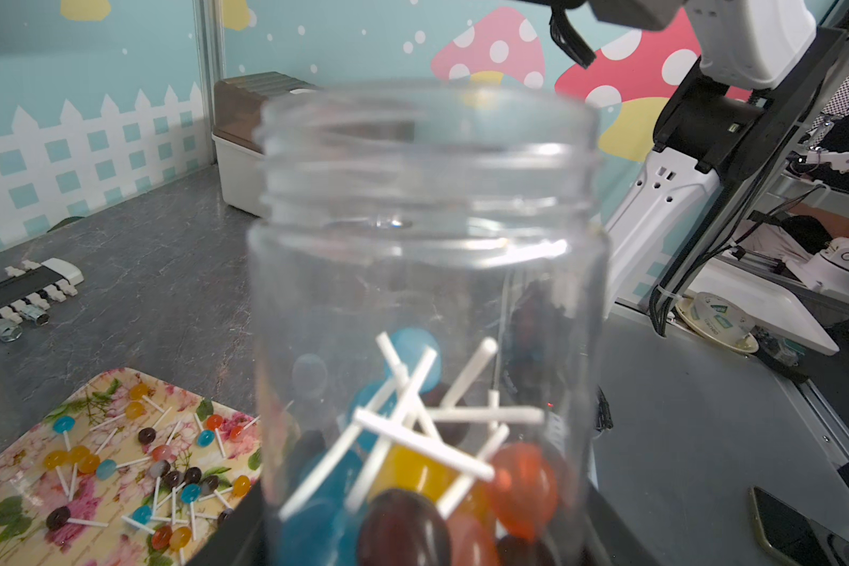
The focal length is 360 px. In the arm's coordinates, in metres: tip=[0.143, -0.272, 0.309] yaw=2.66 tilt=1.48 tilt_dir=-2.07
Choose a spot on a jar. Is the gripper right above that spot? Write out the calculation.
Jar: at (429, 283)
Going straight down, the gripper lands at: (419, 452)
Offset right in the image ≈ -0.011 m, ignoring height (the point only appears right of the landing spot because of the viewpoint)
Offset up in the image ≈ -0.008 m, ignoring height (the point only appears above the landing spot because of the viewpoint)
Image right, in the arm's axes = (cos(yaw), sin(yaw)) = (cos(2.66), sin(2.66)) = (-0.886, 0.463)
Image up, in the arm's axes = (-sin(yaw), cos(yaw)) = (-0.463, -0.886)
Move = offset right · image right + offset up · image up = -0.011 · (-0.886, 0.463) + (-0.008) · (-0.463, -0.886) = (0.013, 0.002) m
Target = tip + move = (0.143, -0.272) + (0.013, 0.002) = (0.156, -0.270) m
Distance to move = √(0.013² + 0.002²) = 0.013 m
Lined up (within 0.02 m)? 0.013 < 0.02, so yes
